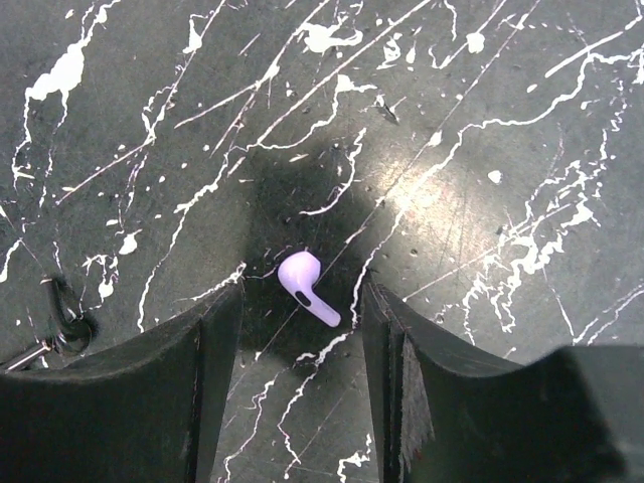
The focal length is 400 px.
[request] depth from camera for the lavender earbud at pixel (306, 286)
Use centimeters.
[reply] 15.8cm
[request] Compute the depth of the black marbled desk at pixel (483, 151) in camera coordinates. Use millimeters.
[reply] 148mm
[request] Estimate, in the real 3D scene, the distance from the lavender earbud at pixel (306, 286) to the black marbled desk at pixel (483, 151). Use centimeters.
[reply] 8.5cm
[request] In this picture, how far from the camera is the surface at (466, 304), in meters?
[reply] 0.159m
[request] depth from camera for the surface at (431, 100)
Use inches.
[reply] 5.7in
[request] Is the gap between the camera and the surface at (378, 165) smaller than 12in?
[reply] Yes
